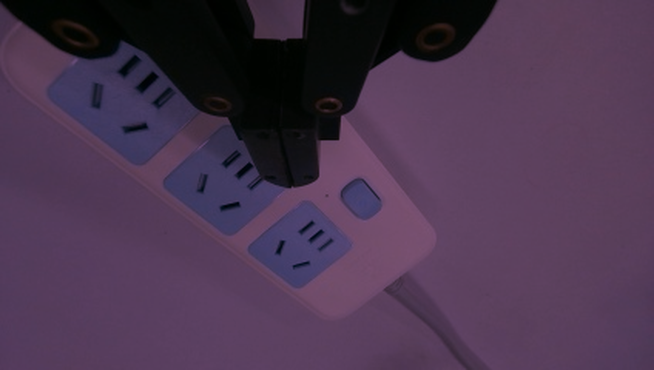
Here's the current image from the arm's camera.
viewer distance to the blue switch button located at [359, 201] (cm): 13.7
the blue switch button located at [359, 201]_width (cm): 1.3
